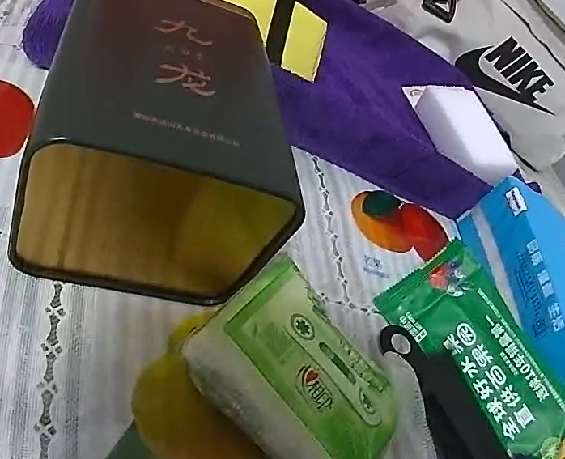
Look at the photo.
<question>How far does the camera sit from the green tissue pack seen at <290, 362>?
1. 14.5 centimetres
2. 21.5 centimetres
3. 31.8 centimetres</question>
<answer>1. 14.5 centimetres</answer>
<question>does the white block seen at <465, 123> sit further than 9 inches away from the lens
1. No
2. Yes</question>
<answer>2. Yes</answer>
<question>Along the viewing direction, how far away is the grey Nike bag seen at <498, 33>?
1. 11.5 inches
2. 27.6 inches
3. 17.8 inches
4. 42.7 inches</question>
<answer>3. 17.8 inches</answer>
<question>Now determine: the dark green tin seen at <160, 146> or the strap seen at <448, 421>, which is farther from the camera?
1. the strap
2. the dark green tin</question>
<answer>1. the strap</answer>
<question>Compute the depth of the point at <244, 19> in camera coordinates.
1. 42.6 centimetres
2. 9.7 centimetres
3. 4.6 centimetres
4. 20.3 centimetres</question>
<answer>4. 20.3 centimetres</answer>
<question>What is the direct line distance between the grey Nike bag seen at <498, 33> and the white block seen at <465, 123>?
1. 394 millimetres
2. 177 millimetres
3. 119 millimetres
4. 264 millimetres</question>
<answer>2. 177 millimetres</answer>
